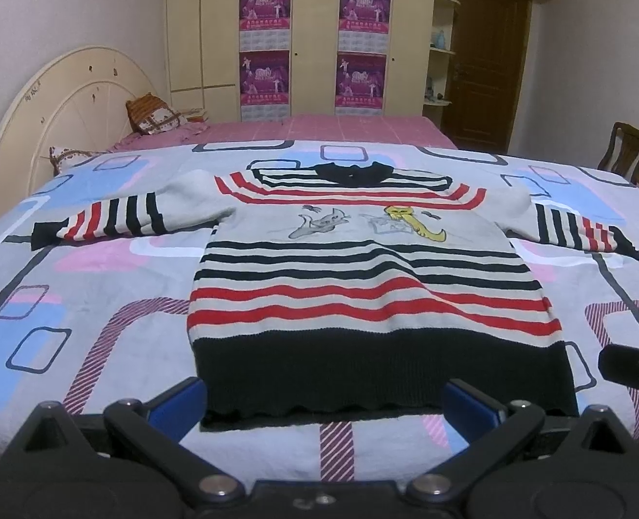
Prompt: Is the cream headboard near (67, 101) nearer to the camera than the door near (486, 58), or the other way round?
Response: the cream headboard

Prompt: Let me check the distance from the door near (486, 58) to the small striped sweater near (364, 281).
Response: around 358.5 centimeters

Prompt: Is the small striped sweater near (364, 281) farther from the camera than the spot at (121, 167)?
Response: no

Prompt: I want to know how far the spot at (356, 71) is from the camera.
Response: around 261.5 centimeters

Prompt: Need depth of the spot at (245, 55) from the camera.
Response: around 249.2 centimeters

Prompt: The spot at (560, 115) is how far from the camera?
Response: around 260.1 centimeters

